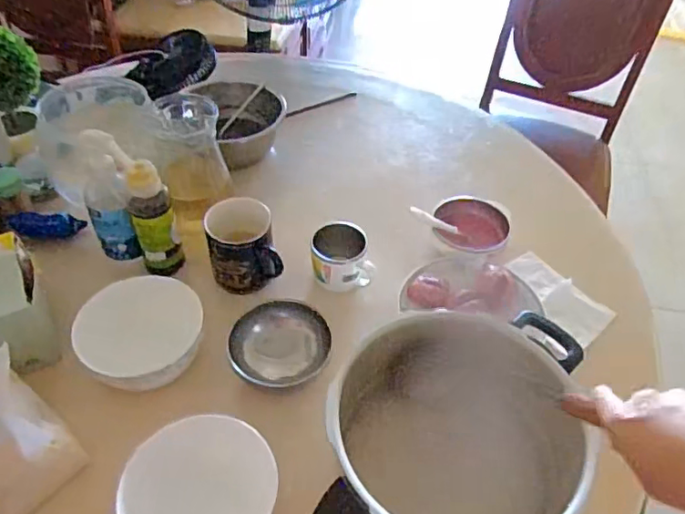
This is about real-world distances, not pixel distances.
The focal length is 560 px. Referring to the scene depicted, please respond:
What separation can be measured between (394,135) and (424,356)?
0.575 metres

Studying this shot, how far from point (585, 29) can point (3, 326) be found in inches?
58.01

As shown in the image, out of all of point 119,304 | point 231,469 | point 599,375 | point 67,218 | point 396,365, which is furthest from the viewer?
point 67,218

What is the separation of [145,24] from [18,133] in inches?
52.33

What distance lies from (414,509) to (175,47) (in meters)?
0.904

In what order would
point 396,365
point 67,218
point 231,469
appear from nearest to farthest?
point 231,469 → point 396,365 → point 67,218

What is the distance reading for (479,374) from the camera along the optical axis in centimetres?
58.4

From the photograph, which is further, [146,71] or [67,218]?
[146,71]

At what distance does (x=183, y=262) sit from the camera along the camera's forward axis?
2.669 ft

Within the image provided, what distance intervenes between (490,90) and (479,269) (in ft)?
3.333

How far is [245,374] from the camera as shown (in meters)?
0.643

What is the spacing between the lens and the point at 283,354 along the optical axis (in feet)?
2.177

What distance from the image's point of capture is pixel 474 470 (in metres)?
0.585

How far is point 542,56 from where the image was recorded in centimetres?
153.8

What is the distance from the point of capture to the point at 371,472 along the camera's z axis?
60.8 cm

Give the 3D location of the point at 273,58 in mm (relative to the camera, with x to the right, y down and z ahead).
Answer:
(-171, -492, 1392)

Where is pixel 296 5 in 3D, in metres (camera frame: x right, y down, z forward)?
(-0.123, -0.672, 1.495)

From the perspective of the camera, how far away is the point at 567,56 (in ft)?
4.966

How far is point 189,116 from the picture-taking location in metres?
0.803

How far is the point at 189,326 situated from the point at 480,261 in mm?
413

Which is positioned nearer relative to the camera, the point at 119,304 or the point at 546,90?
the point at 119,304

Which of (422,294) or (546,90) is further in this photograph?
(546,90)

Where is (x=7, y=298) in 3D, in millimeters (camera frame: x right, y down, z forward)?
(-405, 50, 677)
